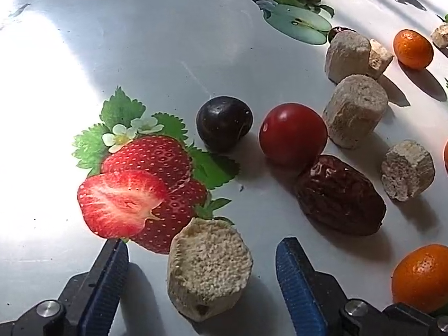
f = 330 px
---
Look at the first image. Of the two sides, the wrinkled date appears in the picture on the right.
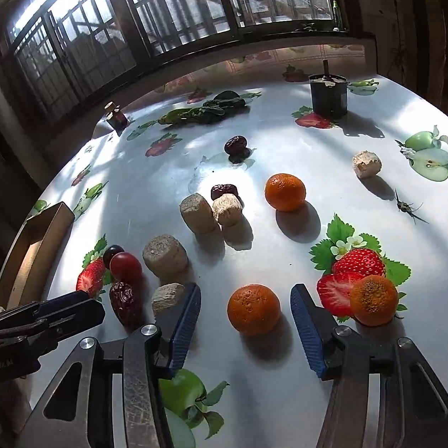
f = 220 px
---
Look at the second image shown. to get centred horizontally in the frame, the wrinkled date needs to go right.
